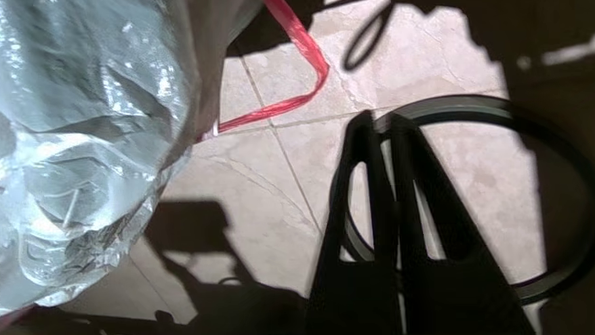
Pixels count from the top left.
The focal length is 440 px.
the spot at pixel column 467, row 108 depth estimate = 0.343 m
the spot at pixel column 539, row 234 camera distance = 0.401 m
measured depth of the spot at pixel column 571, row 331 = 0.463 m
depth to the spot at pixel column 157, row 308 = 0.720 m
